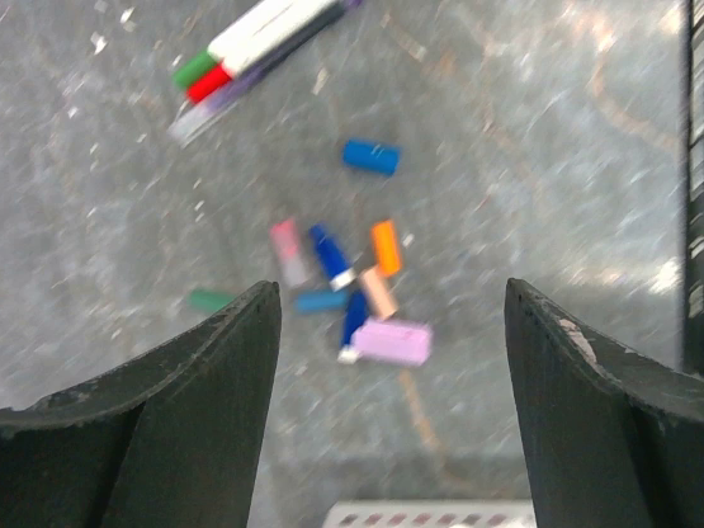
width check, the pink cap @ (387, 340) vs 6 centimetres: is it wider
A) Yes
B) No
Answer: B) No
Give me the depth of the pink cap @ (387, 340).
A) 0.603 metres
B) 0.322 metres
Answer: B) 0.322 metres
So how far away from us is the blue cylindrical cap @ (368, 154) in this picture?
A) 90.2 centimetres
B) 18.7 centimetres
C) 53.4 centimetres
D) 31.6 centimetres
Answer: D) 31.6 centimetres
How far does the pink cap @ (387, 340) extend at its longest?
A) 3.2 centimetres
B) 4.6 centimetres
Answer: B) 4.6 centimetres
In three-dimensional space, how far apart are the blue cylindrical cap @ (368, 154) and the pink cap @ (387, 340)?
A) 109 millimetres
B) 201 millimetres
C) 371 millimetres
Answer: A) 109 millimetres
